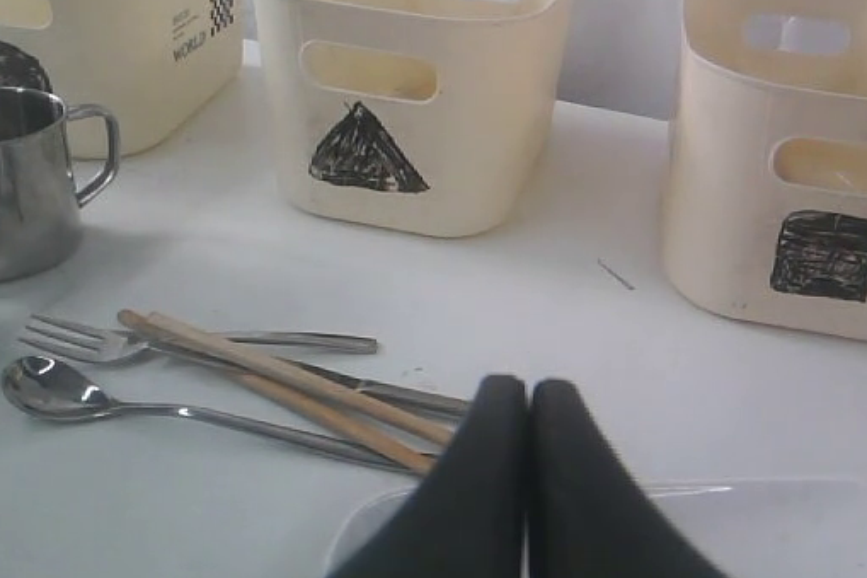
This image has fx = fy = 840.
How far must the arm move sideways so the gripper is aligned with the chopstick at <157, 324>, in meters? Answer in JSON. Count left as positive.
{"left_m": 0.178}
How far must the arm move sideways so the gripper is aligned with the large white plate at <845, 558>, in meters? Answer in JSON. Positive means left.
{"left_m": -0.128}
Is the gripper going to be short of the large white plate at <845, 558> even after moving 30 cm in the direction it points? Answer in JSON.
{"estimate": false}
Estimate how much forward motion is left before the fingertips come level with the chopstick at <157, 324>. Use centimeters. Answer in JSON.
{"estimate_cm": 26.9}
